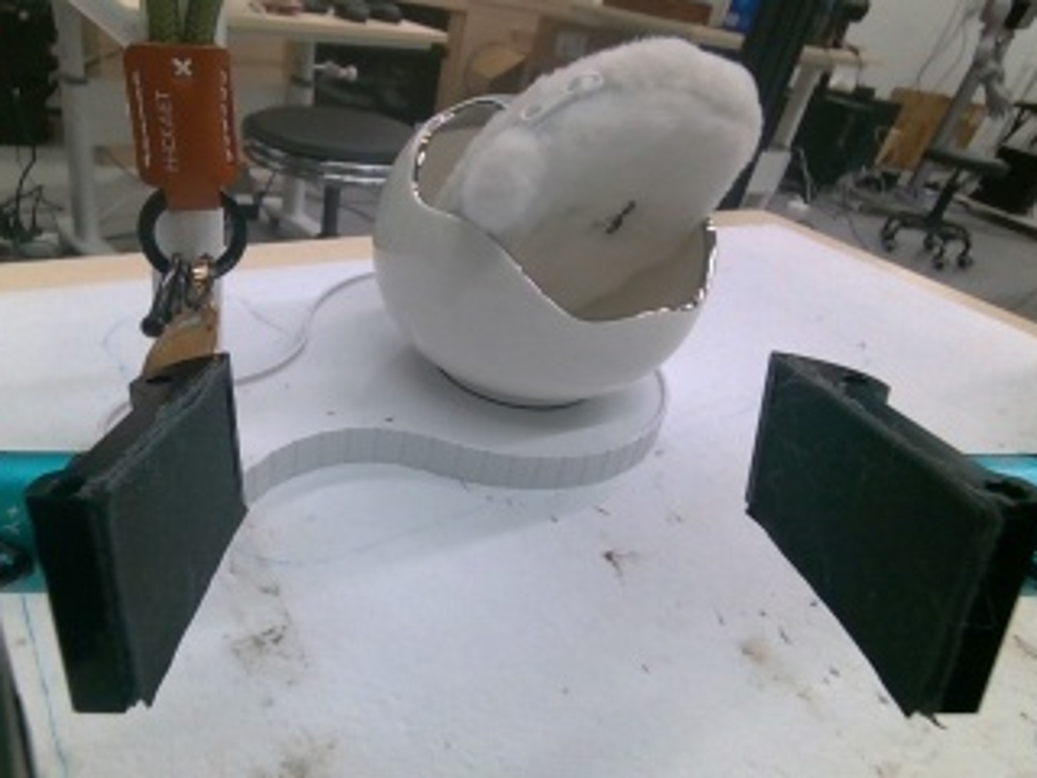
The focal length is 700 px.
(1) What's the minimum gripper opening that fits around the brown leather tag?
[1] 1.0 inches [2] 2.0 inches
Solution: 1
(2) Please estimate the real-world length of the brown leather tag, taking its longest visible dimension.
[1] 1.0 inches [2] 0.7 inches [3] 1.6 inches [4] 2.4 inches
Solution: 3
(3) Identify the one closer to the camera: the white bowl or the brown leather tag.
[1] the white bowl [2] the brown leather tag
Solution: 2
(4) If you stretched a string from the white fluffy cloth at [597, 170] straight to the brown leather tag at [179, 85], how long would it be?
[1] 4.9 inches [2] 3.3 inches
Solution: 1
